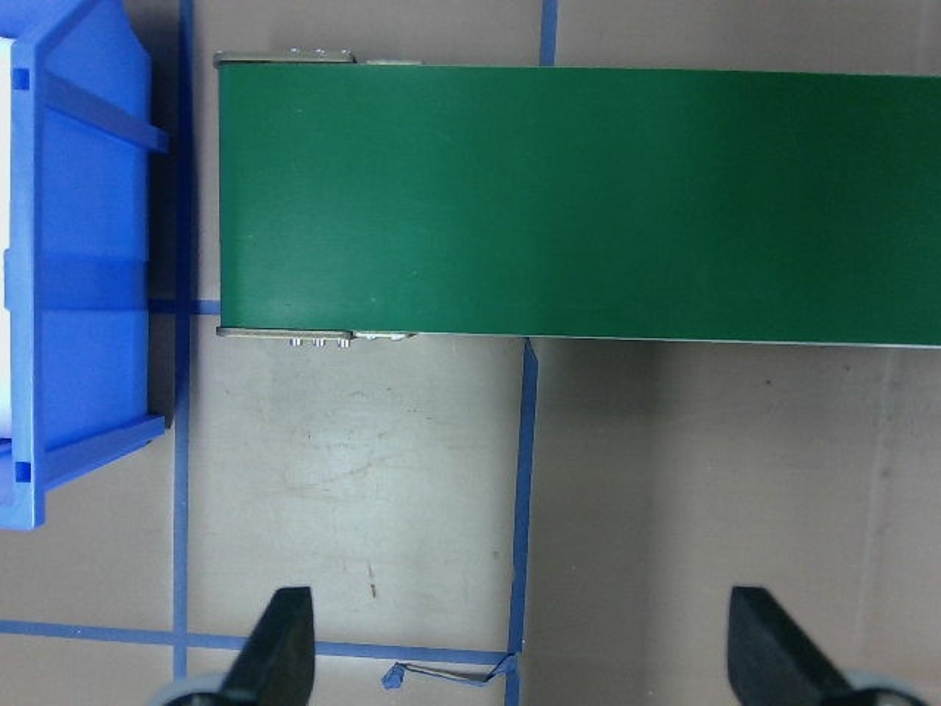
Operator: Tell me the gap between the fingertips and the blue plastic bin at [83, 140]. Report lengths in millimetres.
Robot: It's 355 mm.
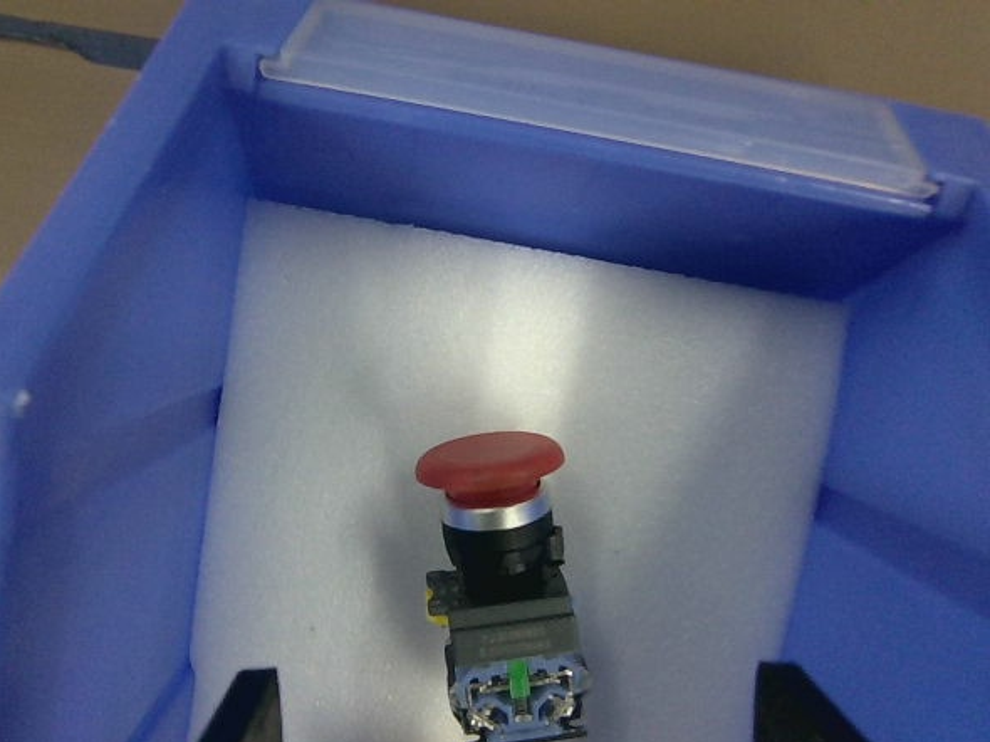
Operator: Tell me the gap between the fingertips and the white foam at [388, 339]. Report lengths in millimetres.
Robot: It's 102 mm.
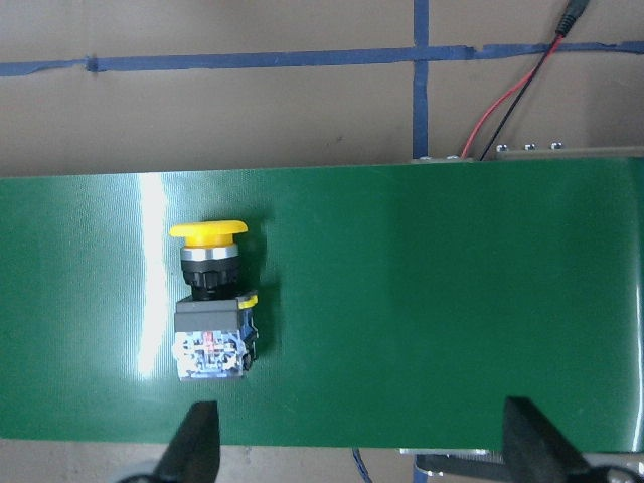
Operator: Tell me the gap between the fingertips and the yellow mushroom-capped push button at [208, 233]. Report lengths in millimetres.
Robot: It's 124 mm.
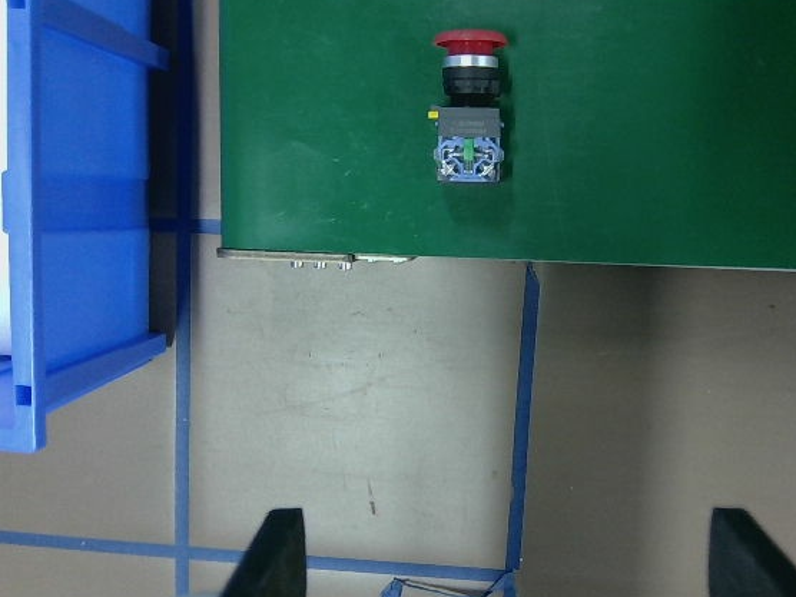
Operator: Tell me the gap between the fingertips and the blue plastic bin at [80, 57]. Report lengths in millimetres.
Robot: It's 342 mm.
